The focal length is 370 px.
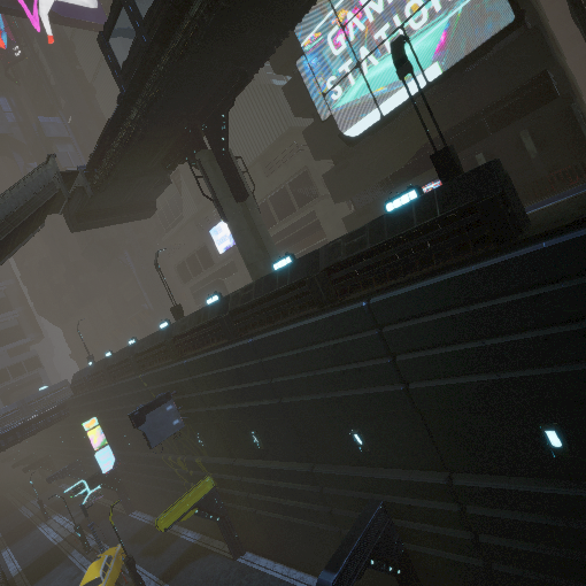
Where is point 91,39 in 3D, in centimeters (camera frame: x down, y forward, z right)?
(-2937, 4124, -2338)

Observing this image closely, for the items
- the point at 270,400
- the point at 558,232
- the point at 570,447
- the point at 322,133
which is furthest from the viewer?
the point at 322,133

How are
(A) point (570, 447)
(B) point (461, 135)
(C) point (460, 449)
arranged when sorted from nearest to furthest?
(A) point (570, 447) → (C) point (460, 449) → (B) point (461, 135)

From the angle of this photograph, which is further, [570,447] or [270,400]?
[270,400]

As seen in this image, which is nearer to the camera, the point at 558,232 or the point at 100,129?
the point at 558,232

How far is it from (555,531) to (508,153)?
14.5 meters

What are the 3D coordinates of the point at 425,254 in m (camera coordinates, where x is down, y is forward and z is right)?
(-1.07, 10.17, 3.62)

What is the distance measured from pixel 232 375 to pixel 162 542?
18.8 meters

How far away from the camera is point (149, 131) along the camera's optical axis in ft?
59.1

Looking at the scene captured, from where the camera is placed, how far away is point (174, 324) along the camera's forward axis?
21.1m

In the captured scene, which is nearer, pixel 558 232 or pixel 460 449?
pixel 558 232

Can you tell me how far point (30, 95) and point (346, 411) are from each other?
67.6m

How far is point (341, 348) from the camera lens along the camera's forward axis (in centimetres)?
1240

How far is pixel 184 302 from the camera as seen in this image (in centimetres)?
5175

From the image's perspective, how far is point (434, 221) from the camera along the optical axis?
9849 millimetres

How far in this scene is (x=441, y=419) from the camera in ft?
36.6

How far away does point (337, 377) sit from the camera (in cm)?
1295

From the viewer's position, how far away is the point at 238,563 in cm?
2130

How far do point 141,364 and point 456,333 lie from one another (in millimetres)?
20930

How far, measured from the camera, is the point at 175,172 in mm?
39685

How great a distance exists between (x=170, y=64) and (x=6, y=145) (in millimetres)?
62645

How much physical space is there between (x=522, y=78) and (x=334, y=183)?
10.2m

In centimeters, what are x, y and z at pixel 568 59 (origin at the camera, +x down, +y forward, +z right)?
(-2959, 4702, 3468)
